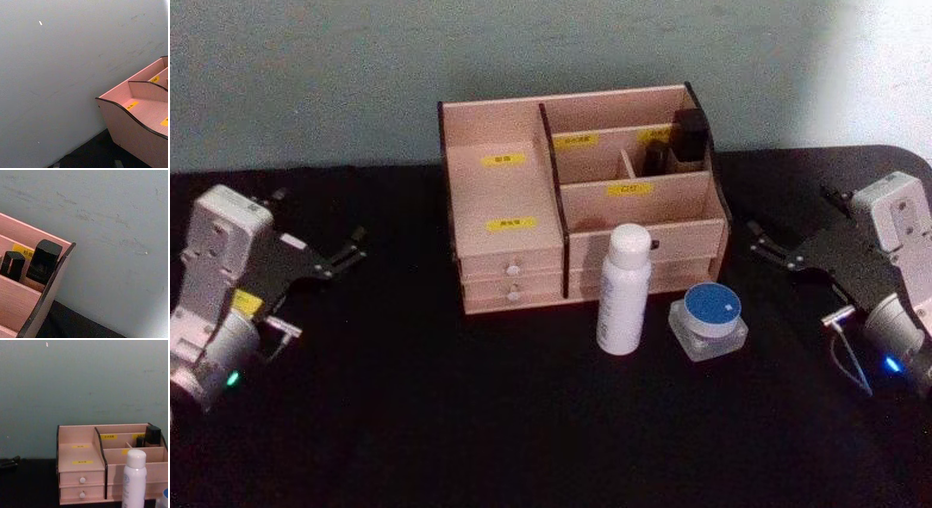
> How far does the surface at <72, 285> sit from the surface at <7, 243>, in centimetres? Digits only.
18
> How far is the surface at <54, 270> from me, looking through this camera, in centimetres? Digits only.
26
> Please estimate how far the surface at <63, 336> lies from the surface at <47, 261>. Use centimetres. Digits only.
15
